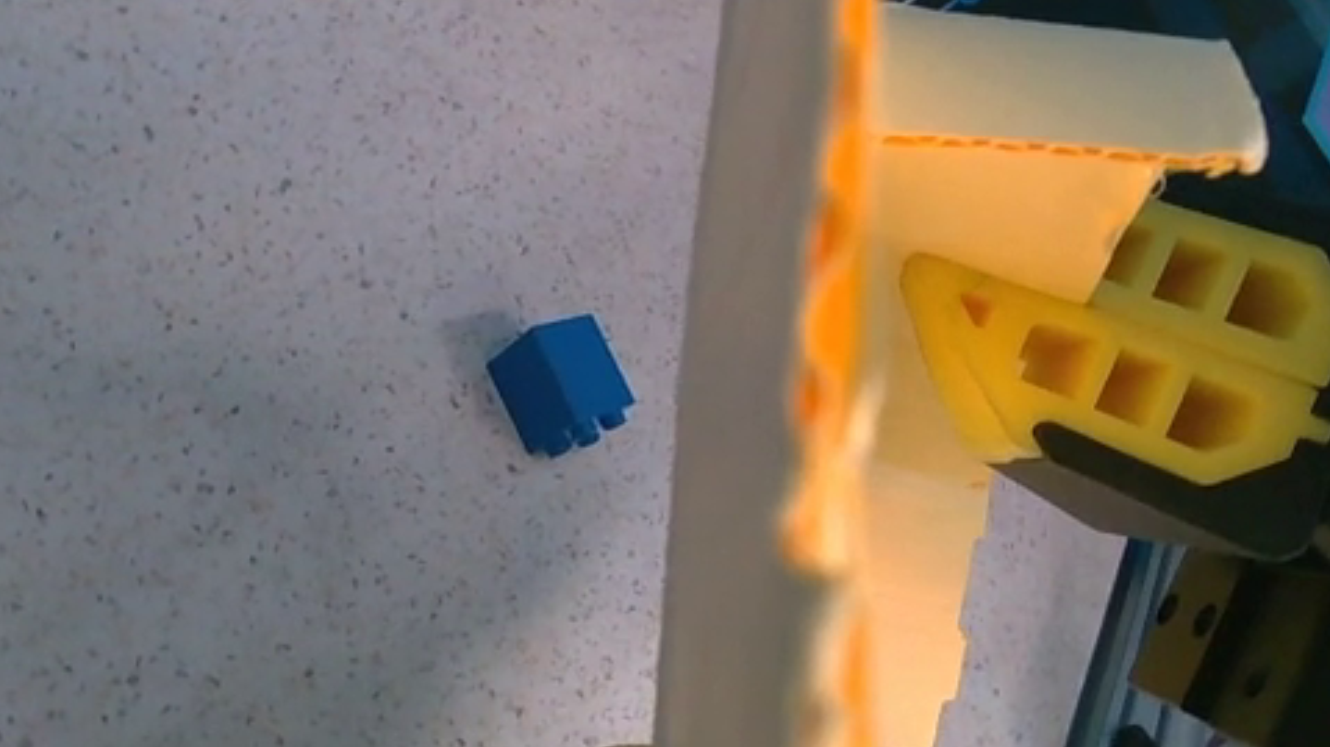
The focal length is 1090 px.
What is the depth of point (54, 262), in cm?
31.5
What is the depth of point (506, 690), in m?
0.35
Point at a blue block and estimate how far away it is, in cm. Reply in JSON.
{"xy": [559, 381], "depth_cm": 38.5}
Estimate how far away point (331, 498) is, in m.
0.34
